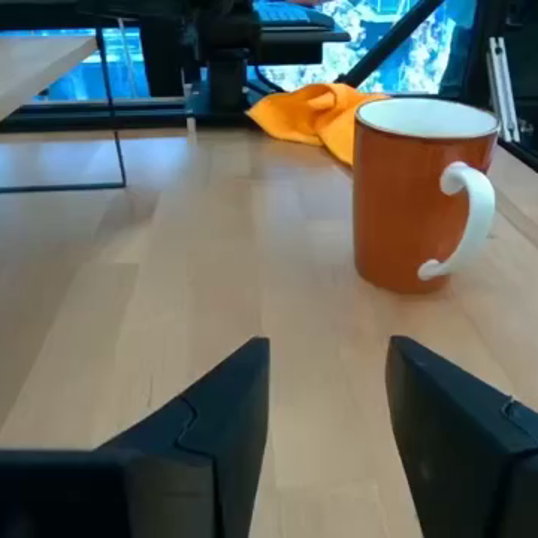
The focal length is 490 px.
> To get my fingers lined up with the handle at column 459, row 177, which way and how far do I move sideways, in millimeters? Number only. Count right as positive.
89
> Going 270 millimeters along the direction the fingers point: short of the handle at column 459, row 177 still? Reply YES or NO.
NO.
